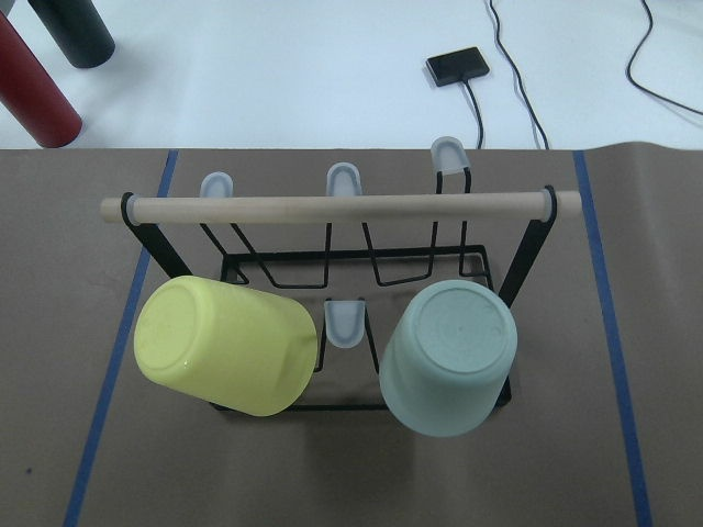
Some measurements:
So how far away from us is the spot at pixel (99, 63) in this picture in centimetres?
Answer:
73.8 centimeters, roughly.
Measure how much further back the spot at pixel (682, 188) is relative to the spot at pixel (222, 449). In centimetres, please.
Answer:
7.3 centimeters behind.
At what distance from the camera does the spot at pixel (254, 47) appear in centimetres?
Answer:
I'd estimate 73.5 centimeters.
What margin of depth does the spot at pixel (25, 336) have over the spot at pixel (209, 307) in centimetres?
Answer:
18.3 centimeters farther.
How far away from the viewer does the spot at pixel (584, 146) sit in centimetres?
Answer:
Estimated at 62.1 centimeters.
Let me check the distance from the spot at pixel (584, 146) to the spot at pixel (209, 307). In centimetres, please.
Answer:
Estimated: 53.5 centimeters.
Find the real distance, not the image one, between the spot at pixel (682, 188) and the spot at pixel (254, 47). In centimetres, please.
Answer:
Estimated: 57.3 centimeters.
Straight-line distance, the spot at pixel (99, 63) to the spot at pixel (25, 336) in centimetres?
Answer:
About 47.0 centimeters, straight-line.
